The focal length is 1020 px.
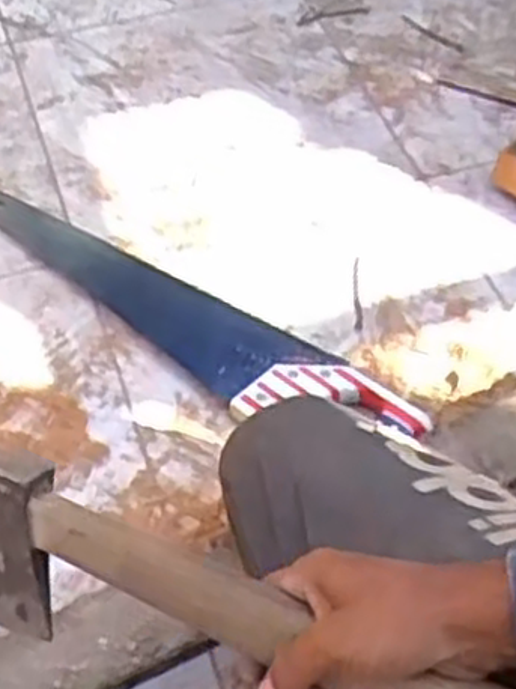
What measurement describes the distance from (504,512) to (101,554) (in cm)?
23.5

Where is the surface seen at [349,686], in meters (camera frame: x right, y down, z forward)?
(0.044, 0.166, 0.501)

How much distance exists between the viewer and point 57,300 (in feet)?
3.413

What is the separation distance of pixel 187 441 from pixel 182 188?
12.96 inches

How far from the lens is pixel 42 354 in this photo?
997 millimetres

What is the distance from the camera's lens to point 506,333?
1.034 m

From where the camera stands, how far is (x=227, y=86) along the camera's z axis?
1266 millimetres

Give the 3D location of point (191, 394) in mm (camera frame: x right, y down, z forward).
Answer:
(-64, 48, 970)

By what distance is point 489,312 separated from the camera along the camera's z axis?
41.29 inches

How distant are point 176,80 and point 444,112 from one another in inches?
13.23

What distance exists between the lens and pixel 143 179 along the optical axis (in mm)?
1156

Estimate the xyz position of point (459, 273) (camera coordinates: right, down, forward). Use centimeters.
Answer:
(21.1, -7.6, 108.5)

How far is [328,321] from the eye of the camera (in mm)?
1043

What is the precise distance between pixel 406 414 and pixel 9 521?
467mm

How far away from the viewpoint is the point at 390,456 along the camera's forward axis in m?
0.659

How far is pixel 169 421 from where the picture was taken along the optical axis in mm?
959

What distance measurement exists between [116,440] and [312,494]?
354 mm

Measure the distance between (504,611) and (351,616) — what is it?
2.71 inches
